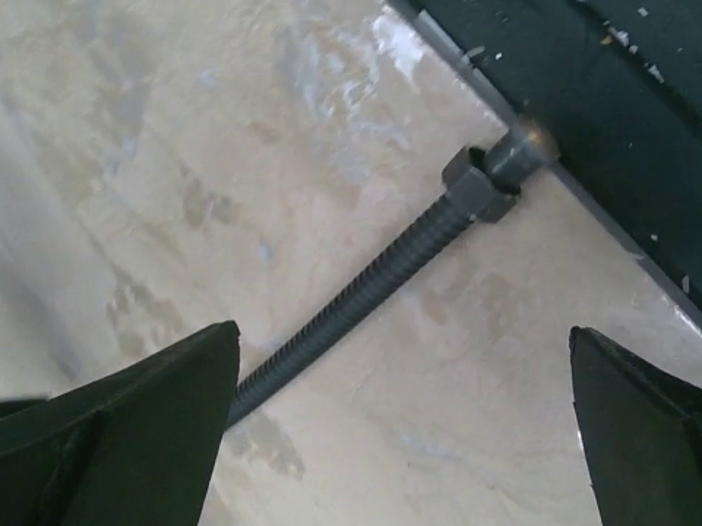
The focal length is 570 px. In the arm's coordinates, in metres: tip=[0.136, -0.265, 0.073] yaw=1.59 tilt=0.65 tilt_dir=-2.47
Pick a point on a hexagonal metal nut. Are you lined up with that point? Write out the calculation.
Hexagonal metal nut: at (473, 193)
Where the gripper would land if lowered straight down: (479, 264)
Error right in the image ≈ 0.003 m
Error up in the image ≈ 0.030 m
Image right, in the arm's axes = (cos(yaw), sin(yaw)) = (cos(1.59), sin(1.59)) = (-0.019, 1.000)
Image up, in the arm's axes = (-sin(yaw), cos(yaw)) = (-1.000, -0.019)
Move = error right × image right + error up × image up = 0.003 × (-0.019, 1.000) + 0.030 × (-1.000, -0.019) = (-0.030, 0.002) m
Target = tip + move = (0.136, -0.265) + (-0.030, 0.002) = (0.106, -0.263) m
Length of the move = √((-0.030)² + 0.002²) = 0.030 m
Lined up (within 0.02 m)? 0.030 ≥ 0.02, so no
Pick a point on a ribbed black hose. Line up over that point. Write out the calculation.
Ribbed black hose: at (440, 225)
Where the gripper would land if lowered straight down: (479, 264)
Error right in the image ≈ -0.010 m
Error up in the image ≈ 0.017 m
Image right, in the arm's axes = (cos(yaw), sin(yaw)) = (cos(1.59), sin(1.59)) = (-0.019, 1.000)
Image up, in the arm's axes = (-sin(yaw), cos(yaw)) = (-1.000, -0.019)
Move = error right × image right + error up × image up = -0.010 × (-0.019, 1.000) + 0.017 × (-1.000, -0.019) = (-0.017, -0.010) m
Target = tip + move = (0.136, -0.265) + (-0.017, -0.010) = (0.119, -0.275) m
Length of the move = √((-0.017)² + (-0.010)²) = 0.01972 m
Lined up before the move (within 0.02 m)? 0.01972 < 0.02, so yes
